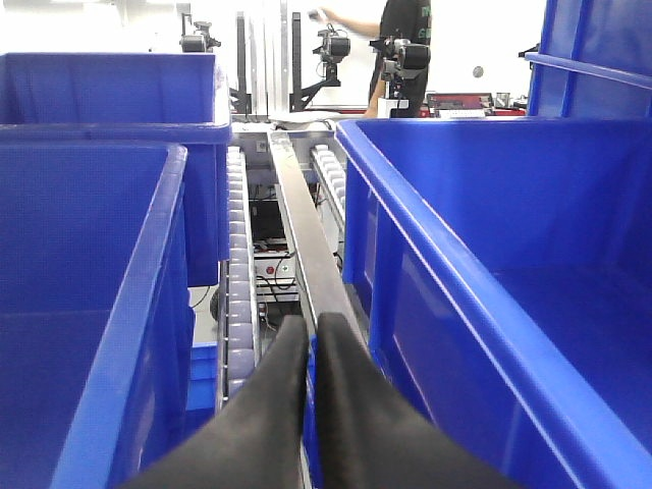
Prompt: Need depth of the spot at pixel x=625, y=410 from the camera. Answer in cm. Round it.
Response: Approx. 37 centimetres

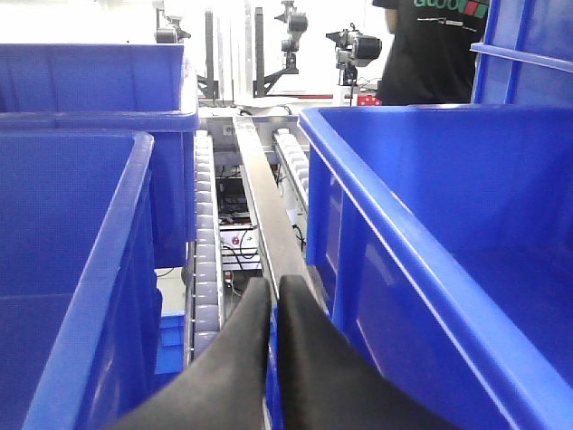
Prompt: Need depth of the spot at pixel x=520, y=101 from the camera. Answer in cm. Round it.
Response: Approx. 82 centimetres

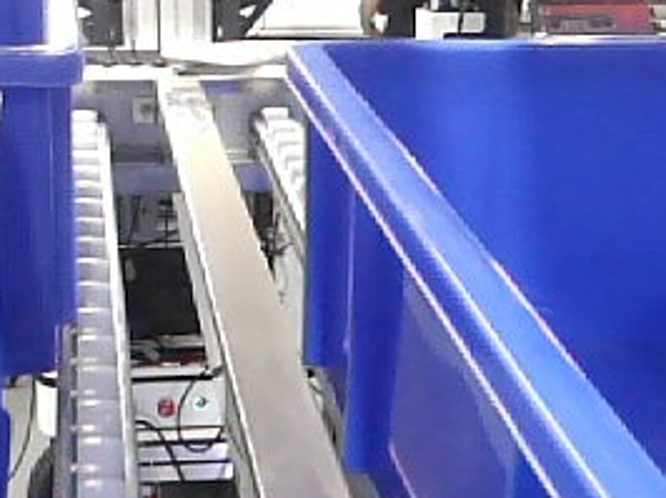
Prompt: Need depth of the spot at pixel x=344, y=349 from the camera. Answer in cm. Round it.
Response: Approx. 59 centimetres

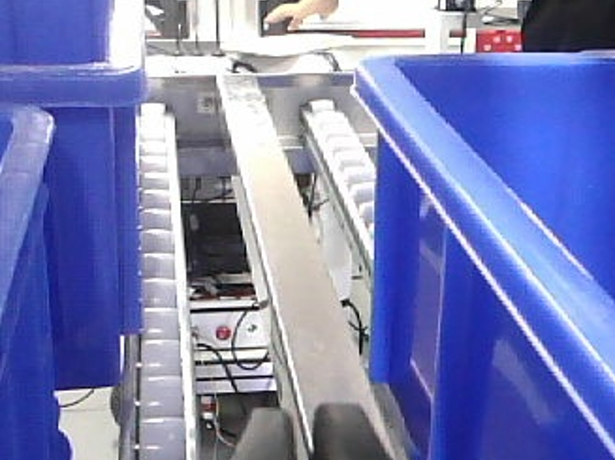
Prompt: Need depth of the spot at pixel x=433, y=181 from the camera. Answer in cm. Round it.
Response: Approx. 31 centimetres

